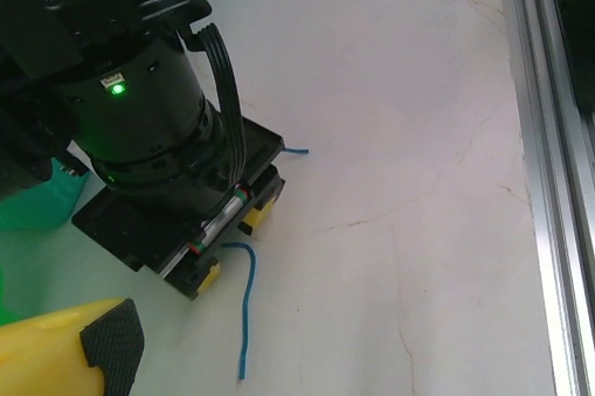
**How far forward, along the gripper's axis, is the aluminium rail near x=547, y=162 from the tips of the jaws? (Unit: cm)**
21.7 cm.

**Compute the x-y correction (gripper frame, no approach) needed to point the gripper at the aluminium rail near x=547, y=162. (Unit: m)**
Right: 0.128 m; down: 0.075 m.

